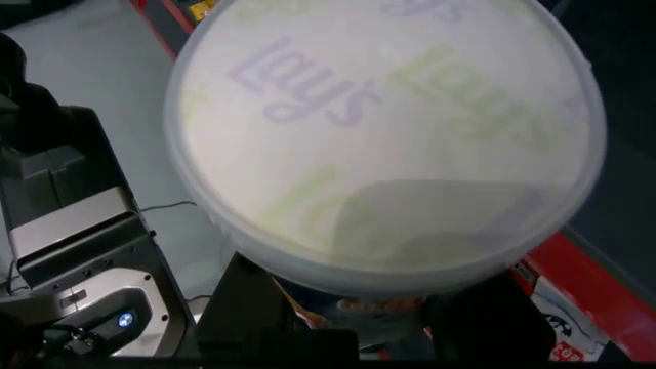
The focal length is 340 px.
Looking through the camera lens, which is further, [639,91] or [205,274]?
[205,274]

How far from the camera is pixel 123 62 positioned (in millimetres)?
1864

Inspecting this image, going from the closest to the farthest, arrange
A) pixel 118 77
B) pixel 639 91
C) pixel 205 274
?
pixel 639 91, pixel 205 274, pixel 118 77

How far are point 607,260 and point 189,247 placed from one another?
129.7 centimetres

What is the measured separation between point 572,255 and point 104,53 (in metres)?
2.324

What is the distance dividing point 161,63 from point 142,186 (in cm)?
78.9

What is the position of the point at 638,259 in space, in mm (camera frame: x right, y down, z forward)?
(260, 62, 281)

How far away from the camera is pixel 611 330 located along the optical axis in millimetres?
279

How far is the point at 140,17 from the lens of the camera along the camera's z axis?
6.721 ft

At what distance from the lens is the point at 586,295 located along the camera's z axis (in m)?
0.285

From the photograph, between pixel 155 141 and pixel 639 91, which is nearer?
pixel 639 91

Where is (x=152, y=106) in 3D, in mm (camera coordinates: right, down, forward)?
(-875, -402, 1696)

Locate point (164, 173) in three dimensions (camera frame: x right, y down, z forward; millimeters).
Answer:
(-713, -53, 1490)

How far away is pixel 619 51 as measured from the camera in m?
0.429

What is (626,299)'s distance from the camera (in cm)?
26.6

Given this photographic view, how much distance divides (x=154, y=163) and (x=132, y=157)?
11.5 centimetres

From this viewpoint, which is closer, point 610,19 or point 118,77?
point 610,19

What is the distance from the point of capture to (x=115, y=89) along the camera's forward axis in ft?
5.783

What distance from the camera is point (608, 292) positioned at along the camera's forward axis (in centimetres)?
27.3

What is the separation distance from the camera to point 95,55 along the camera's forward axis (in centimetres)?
189.3

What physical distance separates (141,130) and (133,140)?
6.5cm

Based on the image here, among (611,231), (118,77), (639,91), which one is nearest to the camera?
(611,231)

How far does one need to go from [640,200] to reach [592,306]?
0.115 m
